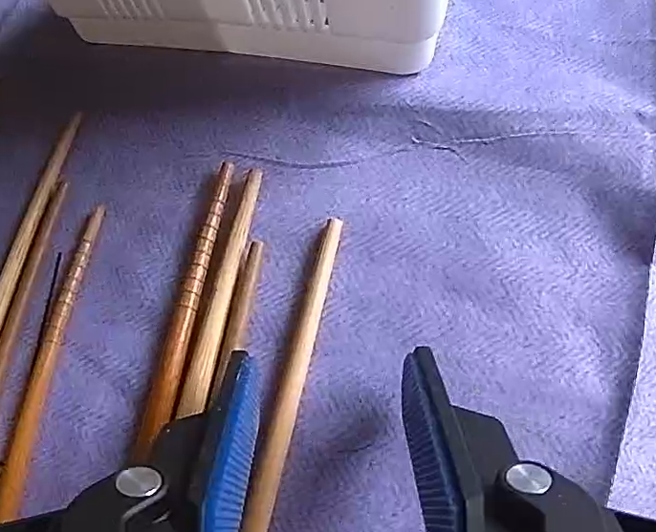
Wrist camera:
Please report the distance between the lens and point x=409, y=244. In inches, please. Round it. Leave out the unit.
6
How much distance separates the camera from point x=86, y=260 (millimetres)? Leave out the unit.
158
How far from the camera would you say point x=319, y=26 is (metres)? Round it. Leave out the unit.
0.16
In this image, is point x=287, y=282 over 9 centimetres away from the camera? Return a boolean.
true
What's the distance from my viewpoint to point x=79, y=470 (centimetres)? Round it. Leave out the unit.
14
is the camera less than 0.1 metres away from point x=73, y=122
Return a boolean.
false
